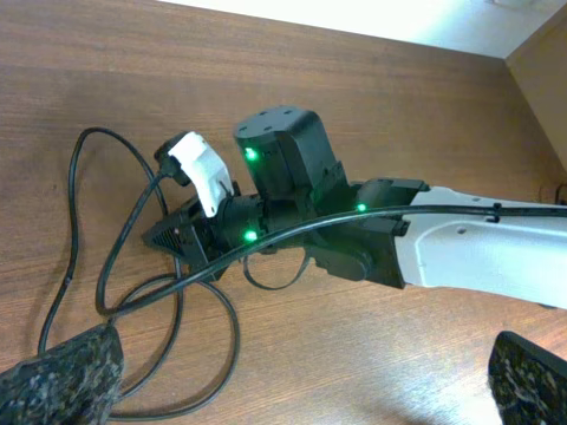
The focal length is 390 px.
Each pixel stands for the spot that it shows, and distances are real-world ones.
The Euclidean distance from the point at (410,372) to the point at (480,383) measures 12 cm.
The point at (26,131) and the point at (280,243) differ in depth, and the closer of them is the point at (280,243).
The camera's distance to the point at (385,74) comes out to 74 cm.
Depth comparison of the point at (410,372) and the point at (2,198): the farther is the point at (410,372).
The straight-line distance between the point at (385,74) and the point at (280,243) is 54 cm.
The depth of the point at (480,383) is 53 cm.
